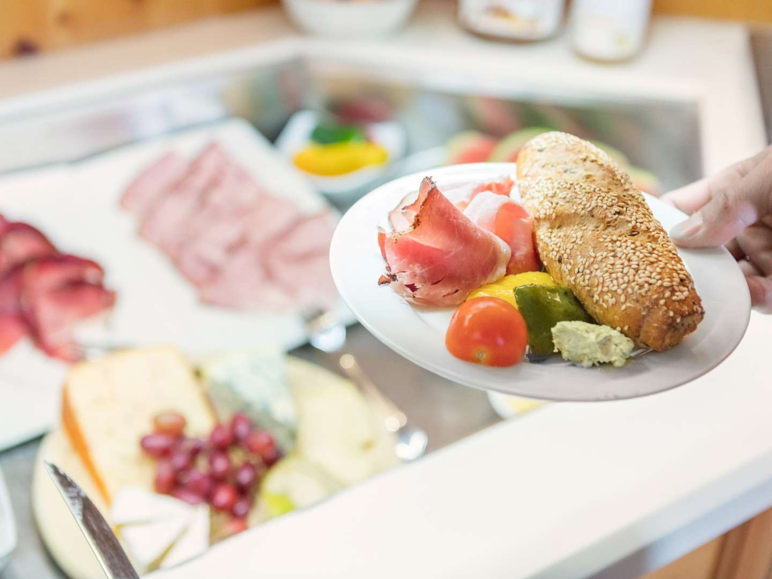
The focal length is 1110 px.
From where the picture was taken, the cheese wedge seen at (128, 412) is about 71.0 centimetres away.
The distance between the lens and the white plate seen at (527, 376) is 50.1 centimetres.
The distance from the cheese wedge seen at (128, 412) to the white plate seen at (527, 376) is 31.2 centimetres.
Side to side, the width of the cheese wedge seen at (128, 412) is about 9.2 centimetres.
